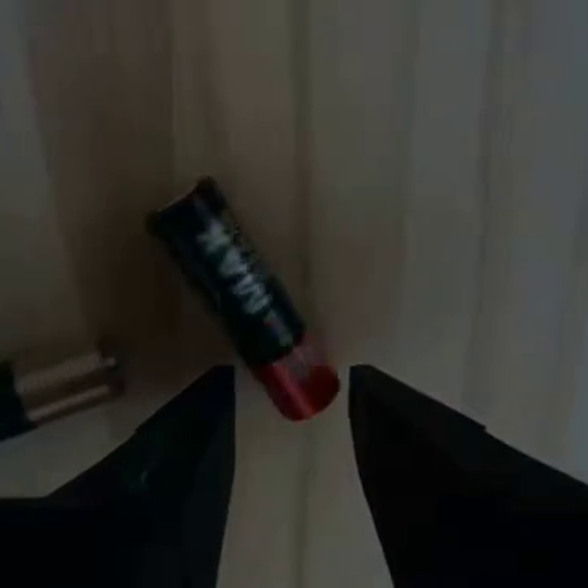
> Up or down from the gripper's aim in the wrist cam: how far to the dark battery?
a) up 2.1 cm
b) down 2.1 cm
a) up 2.1 cm
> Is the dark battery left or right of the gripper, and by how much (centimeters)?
Left 0.9 cm
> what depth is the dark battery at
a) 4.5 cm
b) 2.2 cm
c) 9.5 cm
c) 9.5 cm
